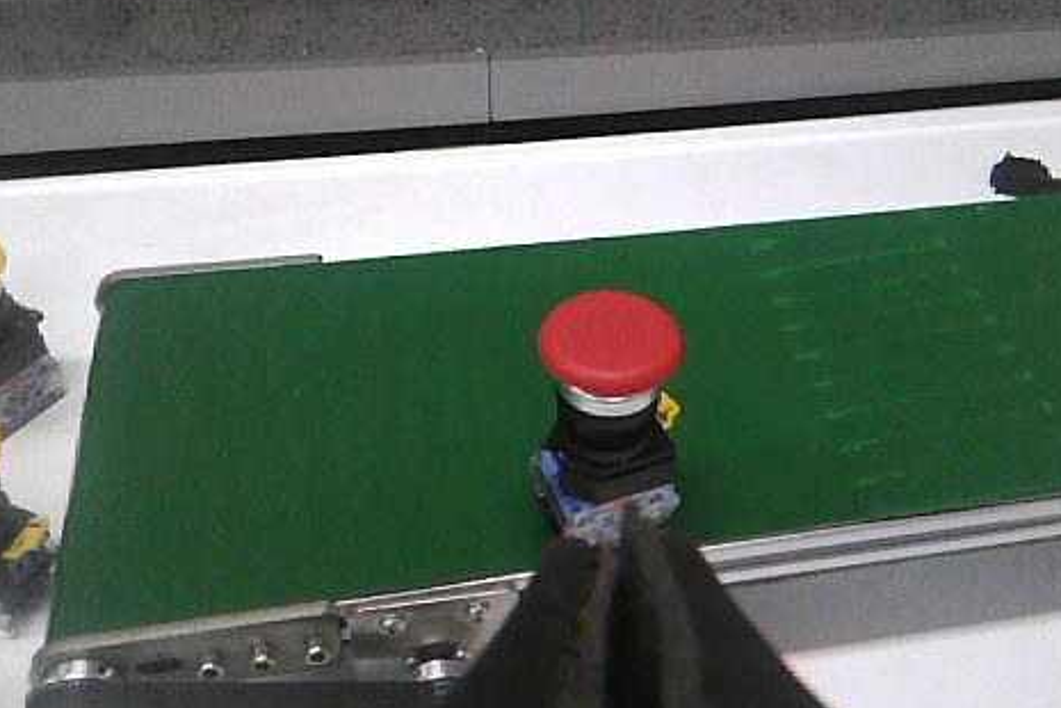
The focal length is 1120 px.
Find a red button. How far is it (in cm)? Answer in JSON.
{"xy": [610, 343], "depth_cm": 29.1}
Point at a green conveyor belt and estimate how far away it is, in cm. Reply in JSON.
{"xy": [306, 430], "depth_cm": 36.4}
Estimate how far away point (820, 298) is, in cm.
41.9
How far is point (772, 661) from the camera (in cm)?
8.9
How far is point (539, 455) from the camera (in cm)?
32.9
